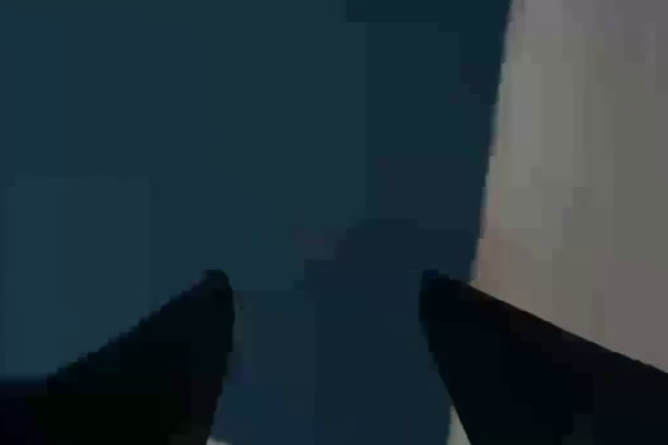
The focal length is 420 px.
the dark grey sheet at pixel <195, 136> forward separation from fingertips along the approach axis: 3.0 inches
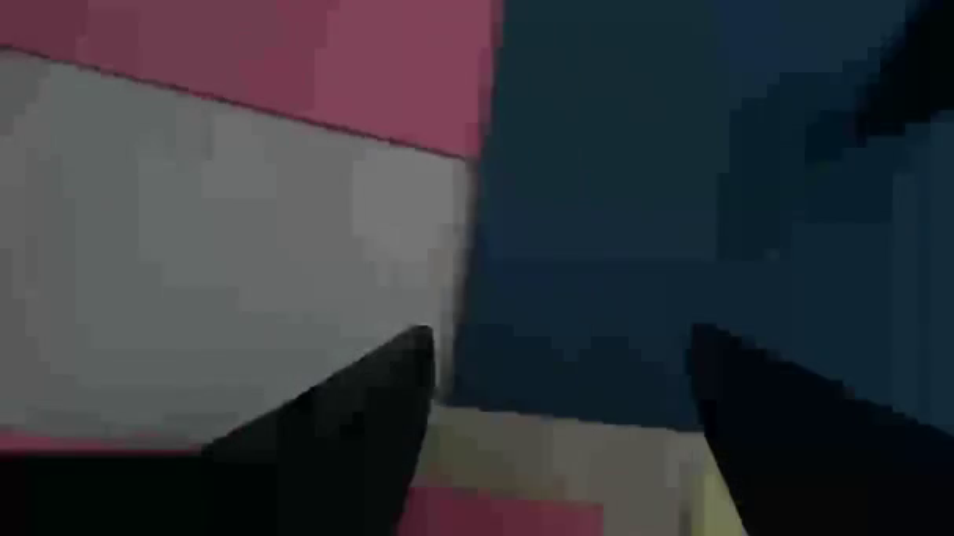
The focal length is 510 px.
the dark sheet at pixel <660, 208> forward separation from fingertips along the approach axis: 1.7 inches
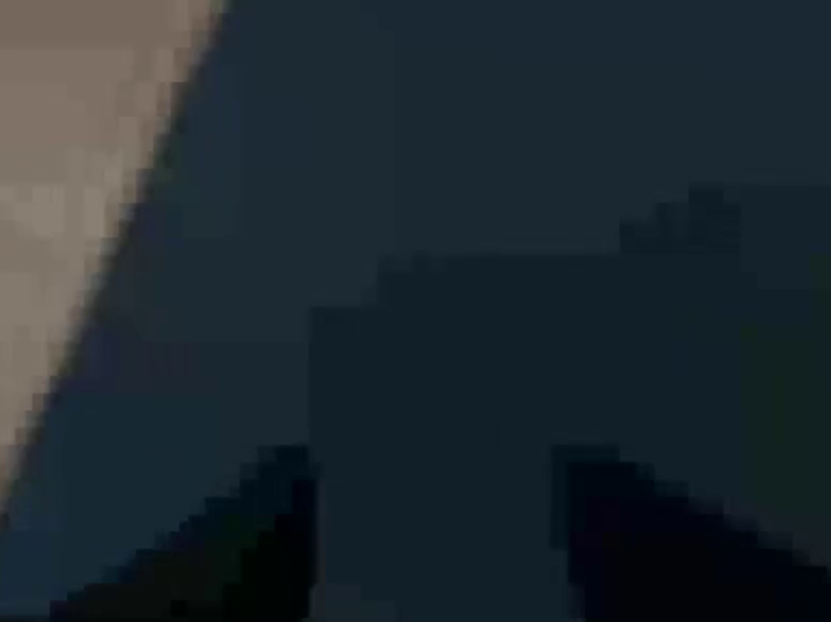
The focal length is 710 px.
the dark grey sheet at pixel <706, 286> forward separation from fingertips along the approach axis: 1.8 inches
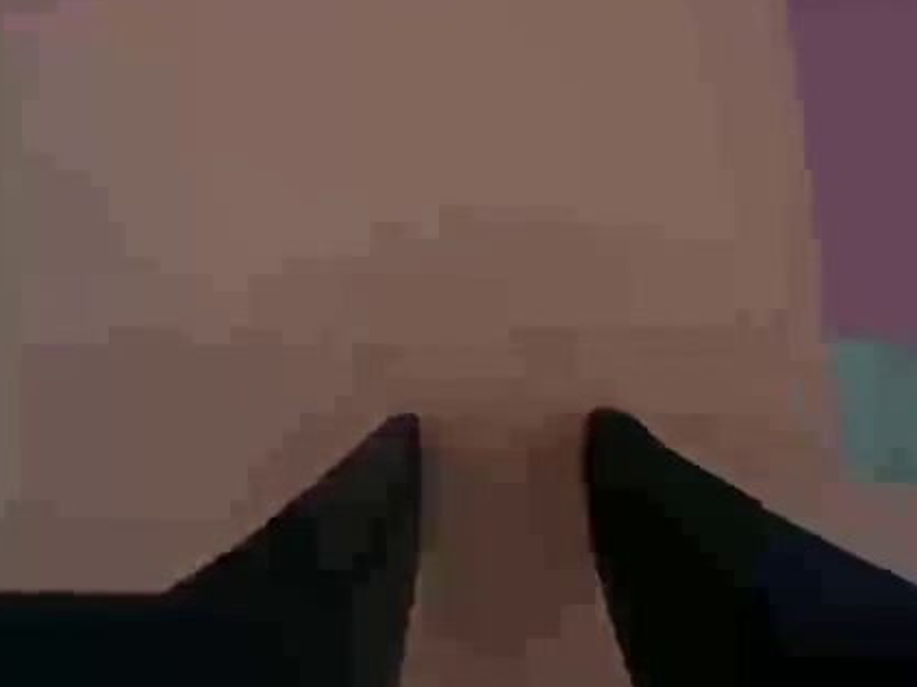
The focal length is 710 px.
the orange sheet at pixel <377, 207> forward separation from fingertips along the approach axis: 0.8 inches
